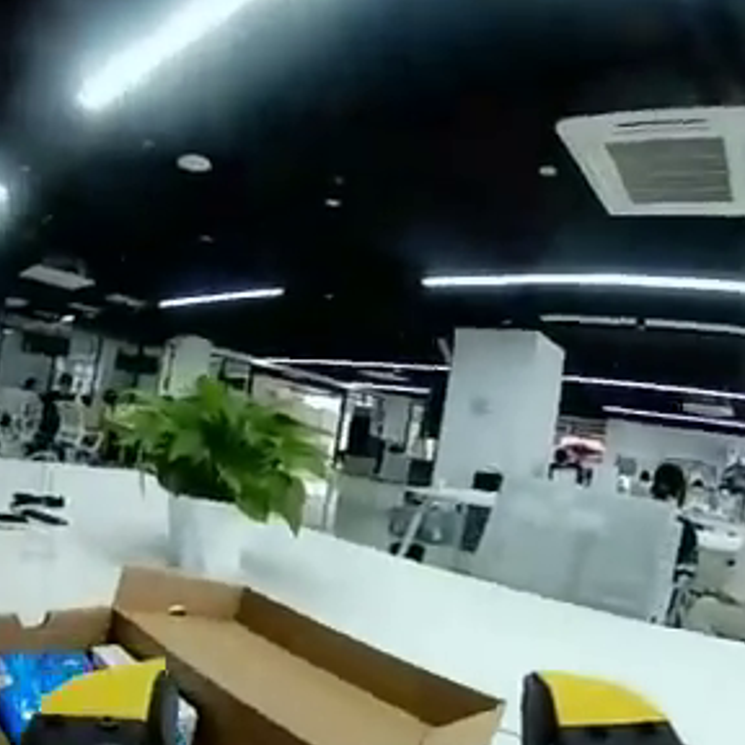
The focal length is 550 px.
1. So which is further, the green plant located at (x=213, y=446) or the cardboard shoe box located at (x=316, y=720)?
That would be the green plant.
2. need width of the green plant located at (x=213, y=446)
I'd estimate 18.4 cm.
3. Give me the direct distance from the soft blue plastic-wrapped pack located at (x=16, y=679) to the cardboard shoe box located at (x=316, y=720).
My estimate is 21.4 cm.
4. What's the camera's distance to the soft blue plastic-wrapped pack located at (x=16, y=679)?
Estimated at 31.0 cm.
